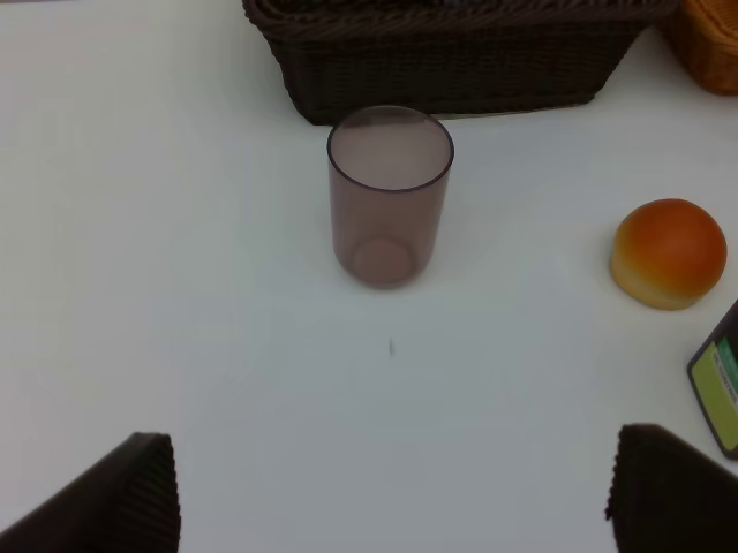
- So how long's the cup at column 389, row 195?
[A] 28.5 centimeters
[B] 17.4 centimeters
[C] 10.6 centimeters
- C
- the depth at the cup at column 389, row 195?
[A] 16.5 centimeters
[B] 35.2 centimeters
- B
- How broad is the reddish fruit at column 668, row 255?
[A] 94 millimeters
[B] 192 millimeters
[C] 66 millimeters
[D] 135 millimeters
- C
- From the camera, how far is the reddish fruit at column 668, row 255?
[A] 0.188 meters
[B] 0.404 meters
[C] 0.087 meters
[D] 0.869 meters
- B
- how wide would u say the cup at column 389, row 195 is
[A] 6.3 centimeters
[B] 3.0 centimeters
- A
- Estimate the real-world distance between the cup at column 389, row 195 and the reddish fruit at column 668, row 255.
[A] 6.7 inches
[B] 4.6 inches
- A
